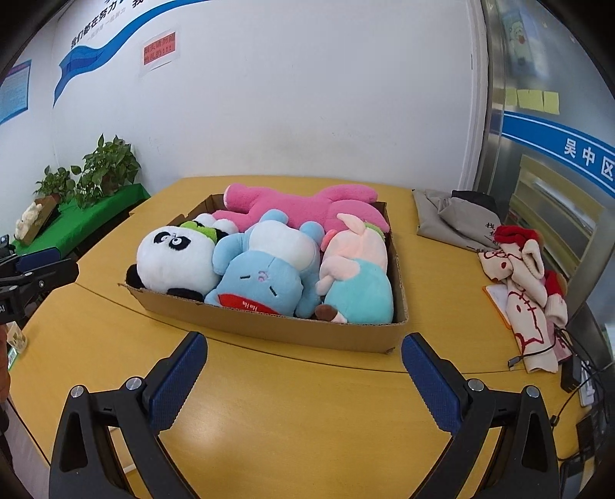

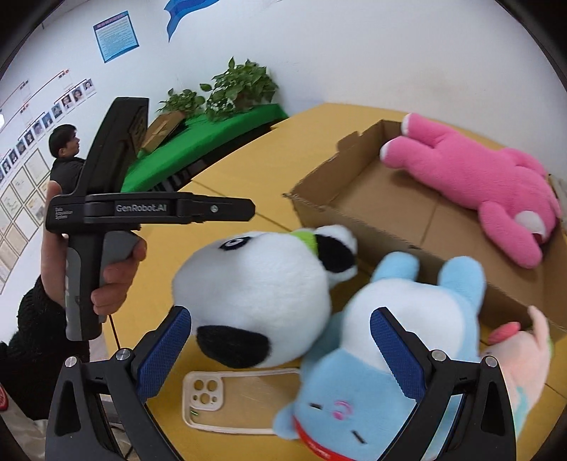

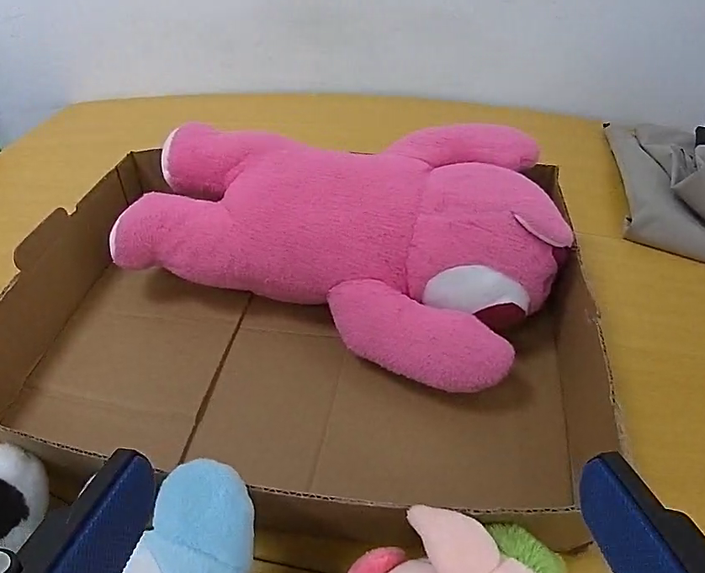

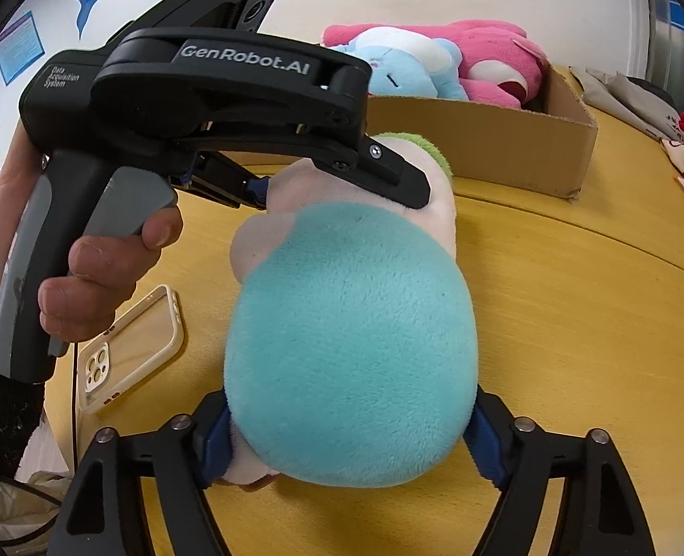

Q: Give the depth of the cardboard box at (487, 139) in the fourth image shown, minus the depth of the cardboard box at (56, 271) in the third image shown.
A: -21.2 cm
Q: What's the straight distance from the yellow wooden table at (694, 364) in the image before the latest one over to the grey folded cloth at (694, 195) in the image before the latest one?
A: 23.3 cm
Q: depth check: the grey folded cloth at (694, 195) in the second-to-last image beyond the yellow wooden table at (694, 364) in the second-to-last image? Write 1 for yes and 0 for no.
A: 1
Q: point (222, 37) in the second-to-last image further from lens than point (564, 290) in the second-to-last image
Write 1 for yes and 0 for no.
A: 1
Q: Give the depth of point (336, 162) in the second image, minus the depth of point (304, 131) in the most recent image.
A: 25.0 cm
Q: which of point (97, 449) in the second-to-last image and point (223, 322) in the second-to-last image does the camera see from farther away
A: Point (223, 322) in the second-to-last image
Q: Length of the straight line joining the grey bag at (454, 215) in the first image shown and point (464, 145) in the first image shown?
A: 43.0 cm
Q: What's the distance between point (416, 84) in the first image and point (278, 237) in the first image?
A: 80.4 cm
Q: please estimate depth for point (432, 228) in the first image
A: 54.8 cm
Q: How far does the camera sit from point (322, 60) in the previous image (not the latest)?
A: 85.0 cm
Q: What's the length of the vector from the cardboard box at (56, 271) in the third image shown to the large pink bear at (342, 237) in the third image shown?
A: 25.8 cm
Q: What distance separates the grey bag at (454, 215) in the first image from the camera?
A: 54.2 cm
